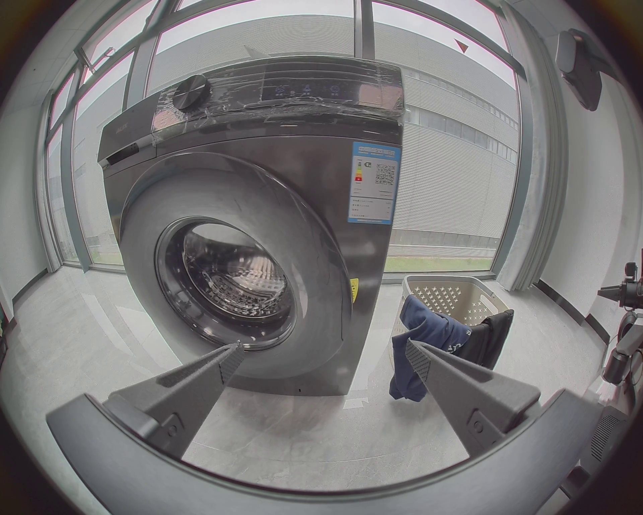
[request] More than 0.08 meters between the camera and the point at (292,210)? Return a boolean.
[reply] true
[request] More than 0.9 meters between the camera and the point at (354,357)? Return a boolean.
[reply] false
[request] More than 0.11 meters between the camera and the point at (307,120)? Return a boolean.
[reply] true
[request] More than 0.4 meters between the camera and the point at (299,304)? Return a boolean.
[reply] false
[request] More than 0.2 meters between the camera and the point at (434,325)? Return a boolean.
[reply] true
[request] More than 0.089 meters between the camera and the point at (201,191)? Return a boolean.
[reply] true
